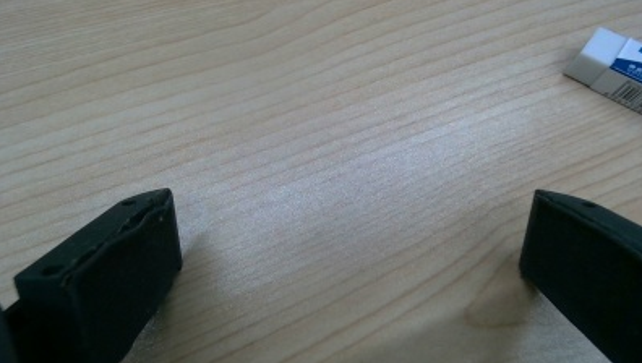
Q: between the table @ (295, 109) and the spot at pixel (459, 264) which is further from camera
A: the table @ (295, 109)
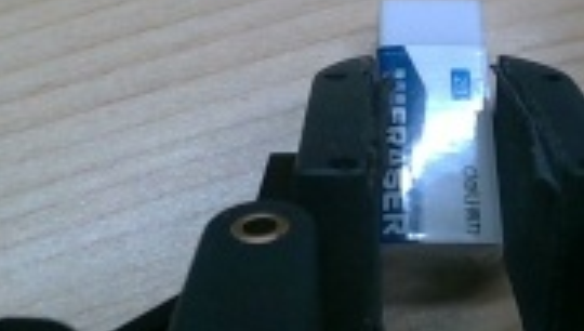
Q: between the spot at pixel (176, 196) and the blue-and-silver paper sleeve @ (426, 128) which is further from camera
A: the spot at pixel (176, 196)
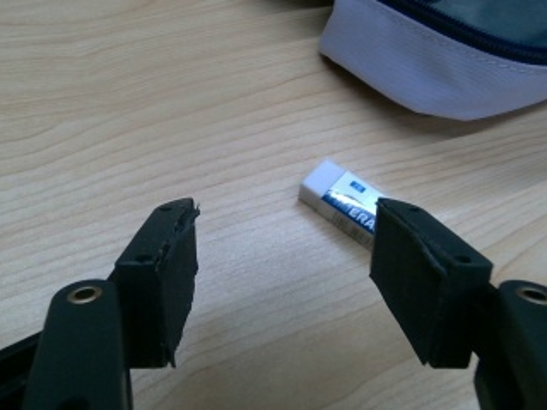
Q: between the spot at pixel (26, 110) and the white eraser @ (341, 202) which is further from camera
A: the spot at pixel (26, 110)
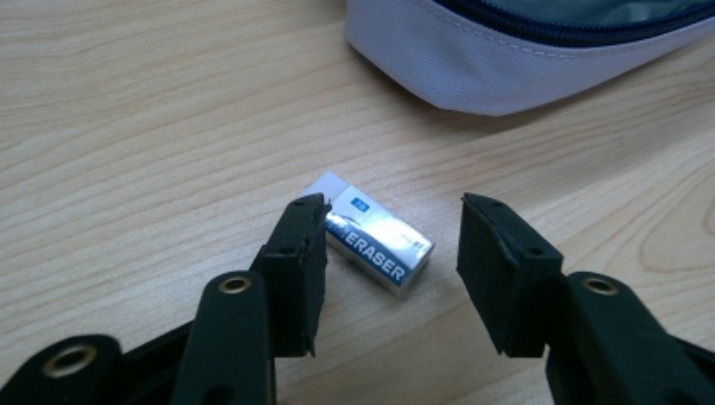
Q: between the pencil case @ (521, 51) and the spot at pixel (262, 171) which is further from camera
A: the spot at pixel (262, 171)
